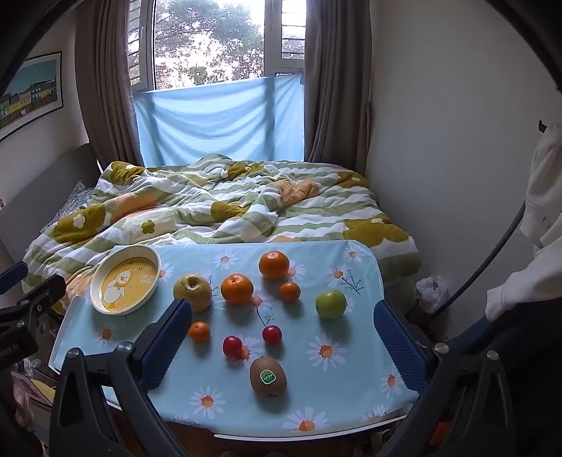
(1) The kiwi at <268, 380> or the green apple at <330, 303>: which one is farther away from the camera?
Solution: The green apple.
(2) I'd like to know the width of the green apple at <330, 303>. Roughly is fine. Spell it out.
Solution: Fifty-one millimetres.
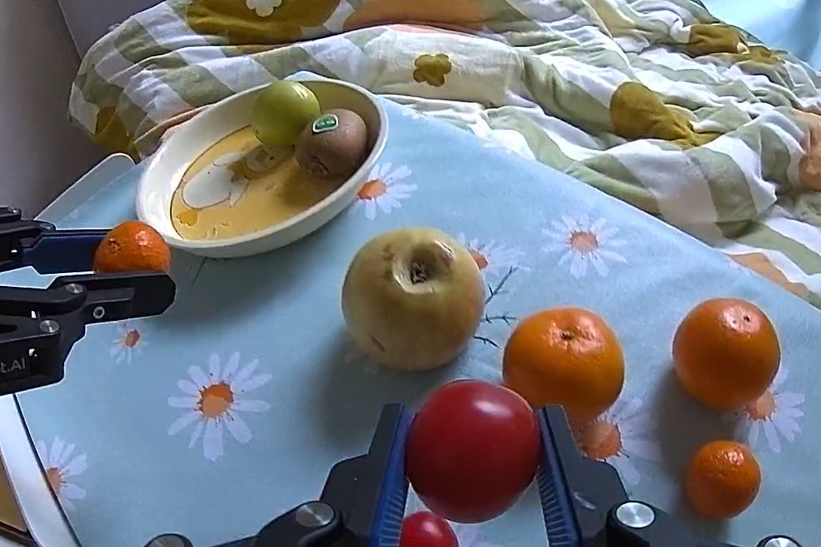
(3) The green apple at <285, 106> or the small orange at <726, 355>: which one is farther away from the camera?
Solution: The green apple.
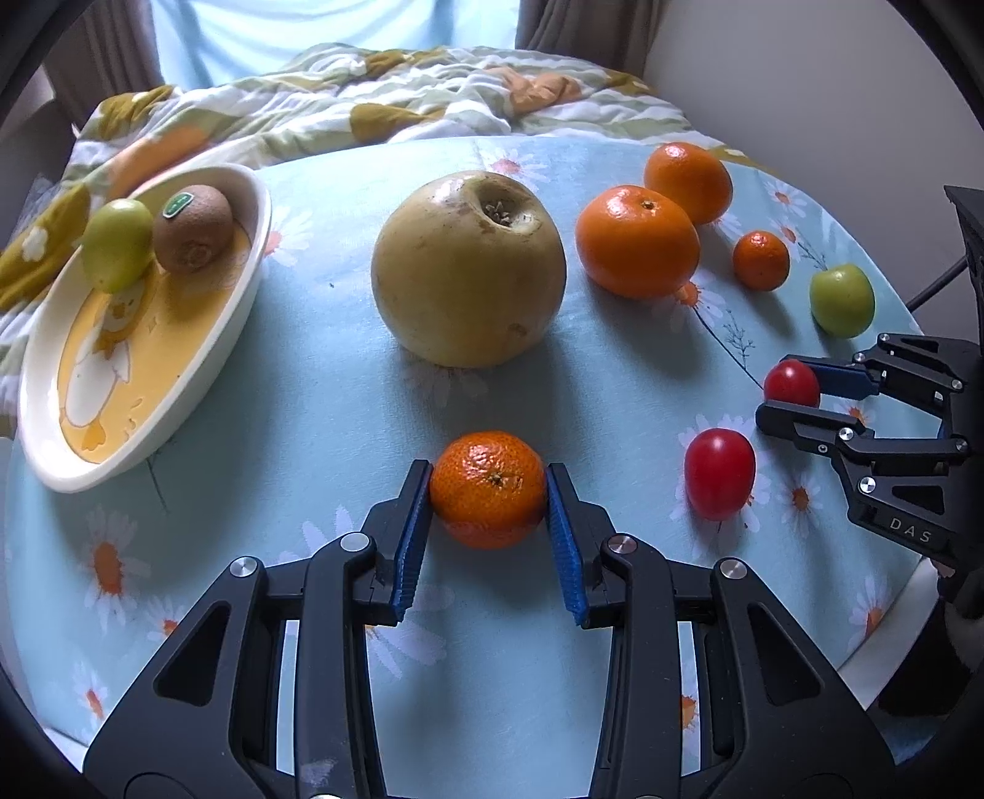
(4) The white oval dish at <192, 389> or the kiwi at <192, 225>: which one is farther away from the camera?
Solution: The kiwi.
